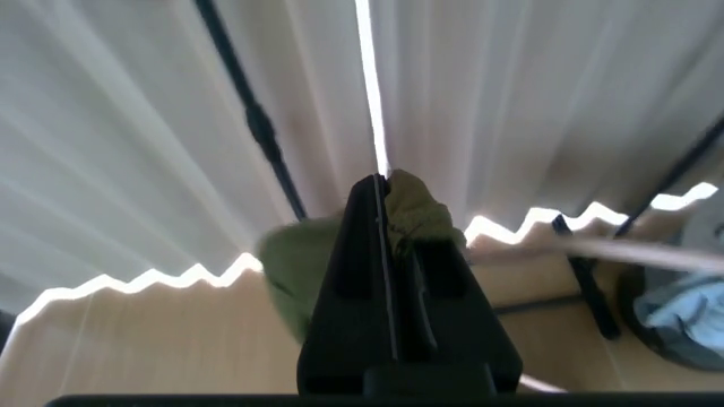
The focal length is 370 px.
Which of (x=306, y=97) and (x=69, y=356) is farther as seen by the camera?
(x=69, y=356)

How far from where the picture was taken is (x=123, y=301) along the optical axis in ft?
4.27

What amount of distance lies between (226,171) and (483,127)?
1.873ft

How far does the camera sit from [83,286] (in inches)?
52.02

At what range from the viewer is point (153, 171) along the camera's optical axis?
84.6cm

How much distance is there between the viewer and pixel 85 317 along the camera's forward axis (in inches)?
50.95

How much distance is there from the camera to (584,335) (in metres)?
1.02

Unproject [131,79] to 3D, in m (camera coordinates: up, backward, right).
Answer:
(0.195, -0.588, -0.358)

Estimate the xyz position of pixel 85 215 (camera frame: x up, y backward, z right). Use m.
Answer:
(-0.033, -0.929, -0.682)

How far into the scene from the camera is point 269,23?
0.56 metres

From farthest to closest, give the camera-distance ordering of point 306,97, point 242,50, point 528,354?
point 528,354, point 306,97, point 242,50

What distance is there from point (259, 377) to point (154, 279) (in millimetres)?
521

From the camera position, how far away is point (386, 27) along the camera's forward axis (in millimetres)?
562

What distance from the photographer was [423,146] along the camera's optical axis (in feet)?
2.82

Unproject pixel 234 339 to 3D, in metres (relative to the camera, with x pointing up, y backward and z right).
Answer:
(-0.435, -1.174, -0.389)

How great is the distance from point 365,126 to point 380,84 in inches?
4.30

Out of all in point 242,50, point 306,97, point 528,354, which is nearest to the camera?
point 242,50

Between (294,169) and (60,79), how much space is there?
1.436 ft

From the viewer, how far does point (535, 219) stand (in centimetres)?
117.9

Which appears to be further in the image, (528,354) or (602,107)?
(528,354)

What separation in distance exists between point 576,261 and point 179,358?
50.04 inches

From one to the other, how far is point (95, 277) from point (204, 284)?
372mm

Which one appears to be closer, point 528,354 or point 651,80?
point 651,80
